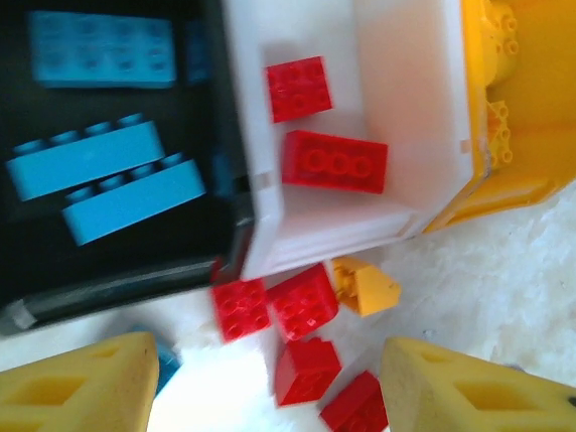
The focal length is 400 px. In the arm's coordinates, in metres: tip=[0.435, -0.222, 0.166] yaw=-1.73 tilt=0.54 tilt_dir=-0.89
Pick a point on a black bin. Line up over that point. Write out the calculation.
Black bin: pixel (103, 288)
Going straight down, the gripper lands at: (187, 264)
Offset right in the image ≈ -0.039 m
Offset up in the image ≈ -0.009 m
Image right, in the arm's axes = (cos(yaw), sin(yaw)) = (cos(-1.73), sin(-1.73)) = (-0.159, -0.987)
Image up, in the arm's axes = (-sin(yaw), cos(yaw)) = (0.987, -0.159)
Move = offset right × image right + offset up × image up = -0.039 × (-0.159, -0.987) + (-0.009) × (0.987, -0.159) = (-0.003, 0.040) m
Target = tip + move = (0.435, -0.222) + (-0.003, 0.040) = (0.432, -0.182) m
Distance to move = √((-0.003)² + 0.040²) = 0.040 m
Lined up before the move (within 0.02 m)? 0.040 ≥ 0.02, so no
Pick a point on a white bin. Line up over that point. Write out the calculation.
White bin: pixel (396, 86)
Going straight down, the gripper lands at: (187, 264)
Offset right in the image ≈ 0.126 m
Offset up in the image ≈ 0.099 m
Image right, in the arm's axes = (cos(yaw), sin(yaw)) = (cos(-1.73), sin(-1.73)) = (-0.159, -0.987)
Image up, in the arm's axes = (-sin(yaw), cos(yaw)) = (0.987, -0.159)
Move = offset right × image right + offset up × image up = 0.126 × (-0.159, -0.987) + 0.099 × (0.987, -0.159) = (0.078, -0.140) m
Target = tip + move = (0.435, -0.222) + (0.078, -0.140) = (0.513, -0.362) m
Distance to move = √(0.078² + (-0.140)²) = 0.160 m
Lined up before the move (within 0.02 m)? 0.160 ≥ 0.02, so no
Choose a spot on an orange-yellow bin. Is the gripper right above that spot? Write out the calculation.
Orange-yellow bin: pixel (546, 86)
Going straight down, the gripper lands at: (187, 264)
Offset right in the image ≈ 0.249 m
Offset up in the image ≈ 0.111 m
Image right, in the arm's axes = (cos(yaw), sin(yaw)) = (cos(-1.73), sin(-1.73)) = (-0.159, -0.987)
Image up, in the arm's axes = (-sin(yaw), cos(yaw)) = (0.987, -0.159)
Move = offset right × image right + offset up × image up = 0.249 × (-0.159, -0.987) + 0.111 × (0.987, -0.159) = (0.070, -0.263) m
Target = tip + move = (0.435, -0.222) + (0.070, -0.263) = (0.505, -0.485) m
Distance to move = √(0.070² + (-0.263)²) = 0.272 m
Lined up (within 0.02 m)? 0.272 ≥ 0.02, so no
